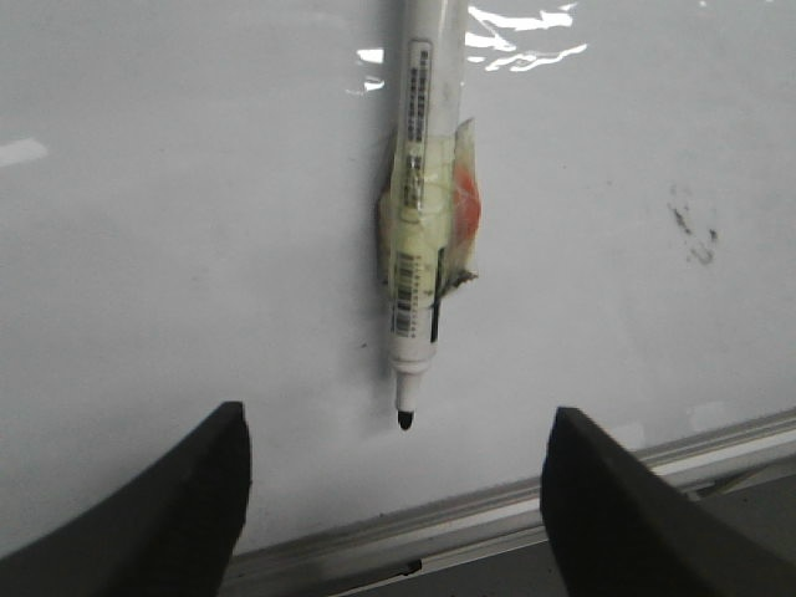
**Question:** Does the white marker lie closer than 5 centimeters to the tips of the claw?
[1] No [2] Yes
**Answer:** 1

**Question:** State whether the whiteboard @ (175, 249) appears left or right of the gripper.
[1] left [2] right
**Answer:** 1

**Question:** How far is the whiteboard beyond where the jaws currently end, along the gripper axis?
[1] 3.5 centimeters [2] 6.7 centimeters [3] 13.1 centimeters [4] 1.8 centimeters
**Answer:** 2

